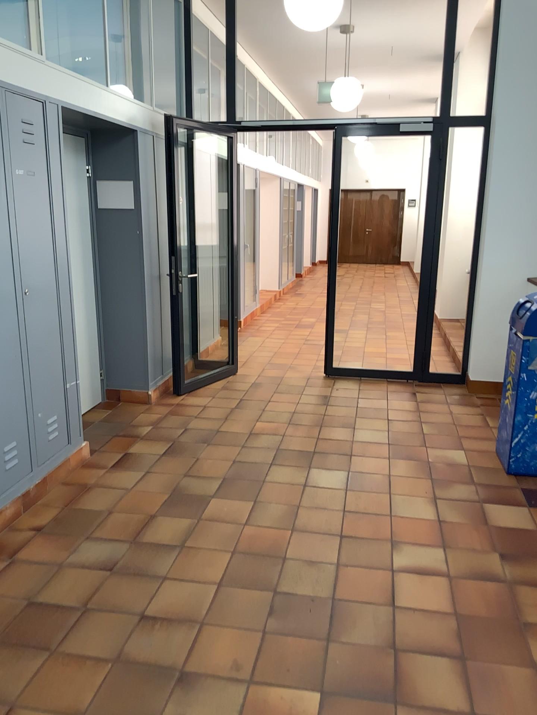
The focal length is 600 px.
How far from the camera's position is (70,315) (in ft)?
11.8

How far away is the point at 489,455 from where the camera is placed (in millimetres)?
3963

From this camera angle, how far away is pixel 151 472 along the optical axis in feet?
12.1

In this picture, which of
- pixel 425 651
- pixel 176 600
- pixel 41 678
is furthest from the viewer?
pixel 176 600

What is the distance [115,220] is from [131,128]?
27.9 inches

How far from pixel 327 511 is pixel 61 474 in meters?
1.60

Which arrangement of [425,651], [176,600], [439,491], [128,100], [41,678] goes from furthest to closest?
1. [128,100]
2. [439,491]
3. [176,600]
4. [425,651]
5. [41,678]

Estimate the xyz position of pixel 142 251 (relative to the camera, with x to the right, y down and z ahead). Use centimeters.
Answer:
(-101, -80, 482)

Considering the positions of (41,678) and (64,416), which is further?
(64,416)

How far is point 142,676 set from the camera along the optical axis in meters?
2.09

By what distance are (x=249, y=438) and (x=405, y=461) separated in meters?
1.10

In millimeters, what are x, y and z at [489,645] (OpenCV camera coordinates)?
(840, 1120, 2254)

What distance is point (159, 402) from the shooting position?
16.3ft

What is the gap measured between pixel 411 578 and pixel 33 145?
282 centimetres

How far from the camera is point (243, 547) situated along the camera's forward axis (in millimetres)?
2879

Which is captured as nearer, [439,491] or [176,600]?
[176,600]

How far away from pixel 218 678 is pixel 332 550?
936 millimetres

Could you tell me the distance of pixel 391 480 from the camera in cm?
360

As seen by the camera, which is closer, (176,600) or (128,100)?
(176,600)

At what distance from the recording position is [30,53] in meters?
3.07

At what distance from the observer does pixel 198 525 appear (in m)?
3.08

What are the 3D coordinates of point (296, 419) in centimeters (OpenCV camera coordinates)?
(23, 54, 464)

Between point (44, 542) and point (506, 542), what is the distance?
226 centimetres
